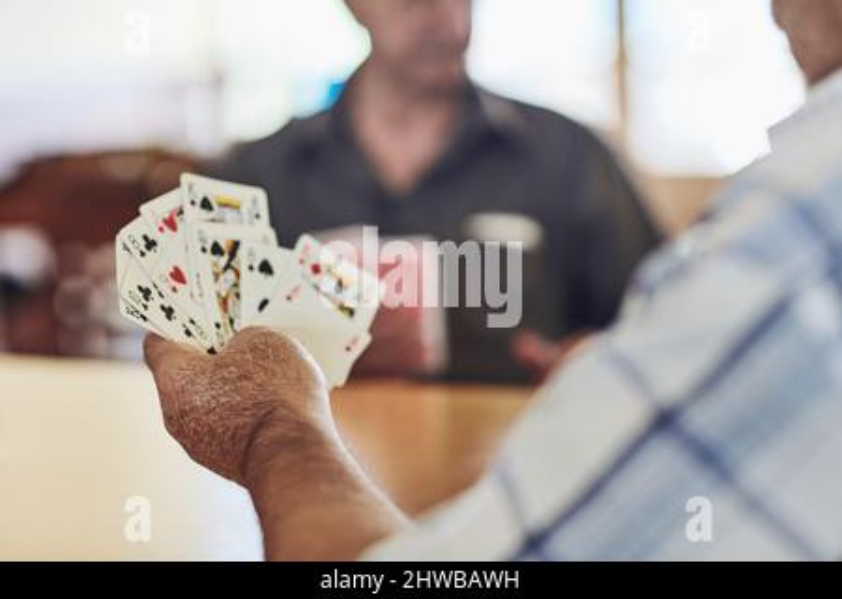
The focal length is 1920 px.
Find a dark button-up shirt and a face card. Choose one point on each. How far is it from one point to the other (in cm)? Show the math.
Dark button-up shirt: at (464, 191), depth: about 254.0 cm
Face card: at (223, 272), depth: about 120.8 cm
Offset in the image plane: about 22.1 cm
Depth offset = 254.0 - 120.8 = 133.2 cm
Total distance = sqrt(offset in the image plane^2 + depth offset^2) = sqrt(22.1^2 + 133.2^2) = 135.0 cm
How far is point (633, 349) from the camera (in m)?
0.953
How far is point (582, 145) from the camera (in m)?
2.581
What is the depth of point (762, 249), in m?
0.932
